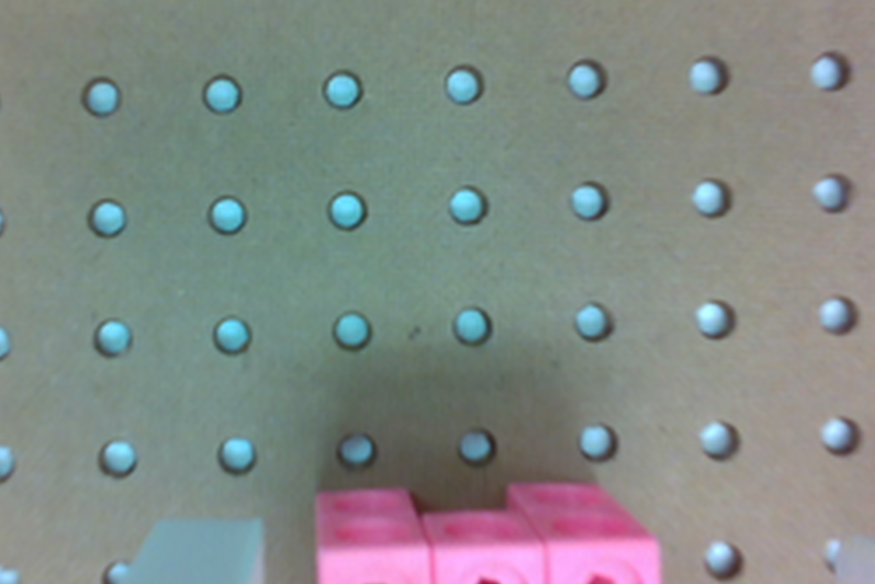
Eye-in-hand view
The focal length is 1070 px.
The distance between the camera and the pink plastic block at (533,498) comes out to twenty-one centimetres.
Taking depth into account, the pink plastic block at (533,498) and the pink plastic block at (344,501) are four centimetres apart.
